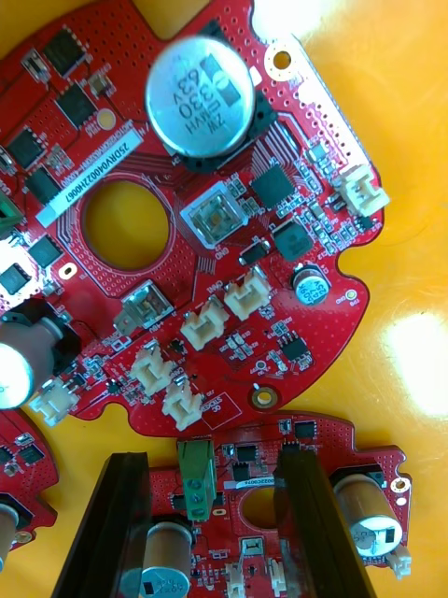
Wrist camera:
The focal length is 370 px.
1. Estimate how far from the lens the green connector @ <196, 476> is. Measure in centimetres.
approx. 9.8 cm
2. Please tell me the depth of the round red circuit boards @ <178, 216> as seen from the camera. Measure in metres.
approx. 0.073 m
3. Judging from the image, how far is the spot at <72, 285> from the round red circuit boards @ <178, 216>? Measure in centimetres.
approx. 2.9 cm
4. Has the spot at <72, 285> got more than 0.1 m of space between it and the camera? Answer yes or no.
no
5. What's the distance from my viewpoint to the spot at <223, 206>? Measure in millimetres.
approx. 71 mm
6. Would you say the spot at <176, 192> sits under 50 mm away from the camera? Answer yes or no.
no
